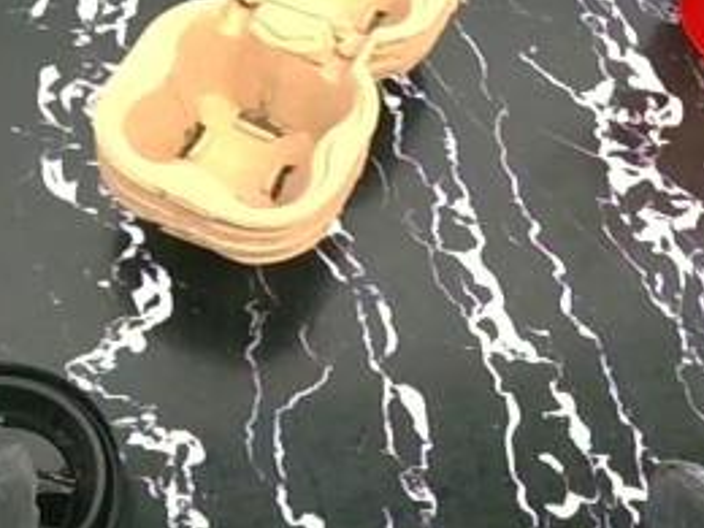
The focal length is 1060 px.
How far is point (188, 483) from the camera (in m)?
0.437
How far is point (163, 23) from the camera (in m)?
0.448
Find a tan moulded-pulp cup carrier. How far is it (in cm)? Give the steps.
Position in the image: (234, 123)
Opposite edges: (191, 1), (377, 106)
Span in pixels = √((377 - 191)² + (106 - 1)²) = 214 px
Real span ≈ 9.4 cm
Distance from the camera = focal length × real span / span in pixels = 1060 × 9.4 / 214 = 46.6 cm
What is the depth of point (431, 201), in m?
0.513
